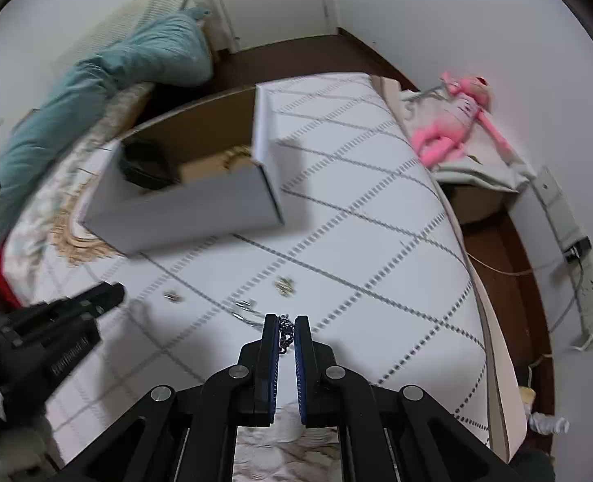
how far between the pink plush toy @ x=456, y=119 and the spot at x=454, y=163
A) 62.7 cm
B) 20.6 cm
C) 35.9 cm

B

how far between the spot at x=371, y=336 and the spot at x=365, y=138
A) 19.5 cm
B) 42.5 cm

A

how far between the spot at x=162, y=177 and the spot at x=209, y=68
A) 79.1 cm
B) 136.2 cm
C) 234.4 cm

B

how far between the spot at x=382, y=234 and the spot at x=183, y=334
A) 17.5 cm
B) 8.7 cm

A

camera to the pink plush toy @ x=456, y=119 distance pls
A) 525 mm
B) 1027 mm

A

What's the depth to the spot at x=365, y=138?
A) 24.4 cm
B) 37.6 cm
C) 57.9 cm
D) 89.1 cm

A

